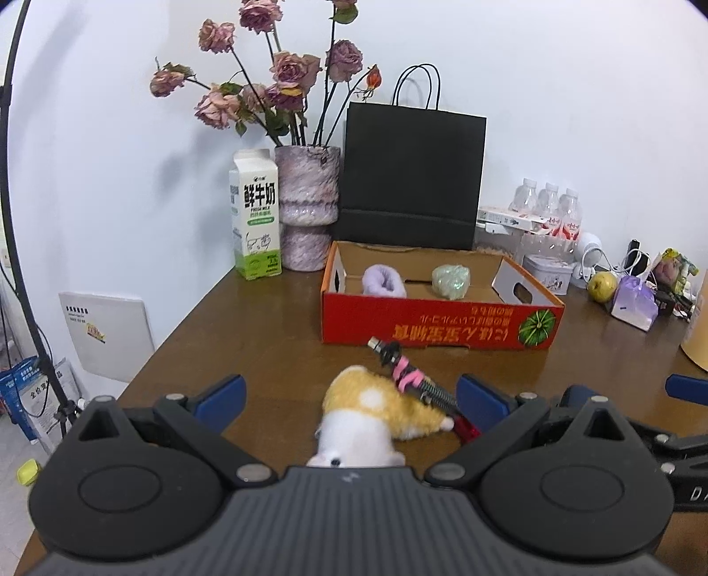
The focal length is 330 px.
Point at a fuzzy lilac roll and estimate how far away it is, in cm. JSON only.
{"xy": [384, 279], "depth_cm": 45.7}
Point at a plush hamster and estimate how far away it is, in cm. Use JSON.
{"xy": [376, 412], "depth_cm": 23.8}
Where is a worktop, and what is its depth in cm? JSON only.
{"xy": [266, 319], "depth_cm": 45.7}
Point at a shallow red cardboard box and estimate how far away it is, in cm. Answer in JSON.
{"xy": [438, 326], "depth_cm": 39.0}
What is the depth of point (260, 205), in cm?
54.5
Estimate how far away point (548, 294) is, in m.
0.424
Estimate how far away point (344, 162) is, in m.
0.554
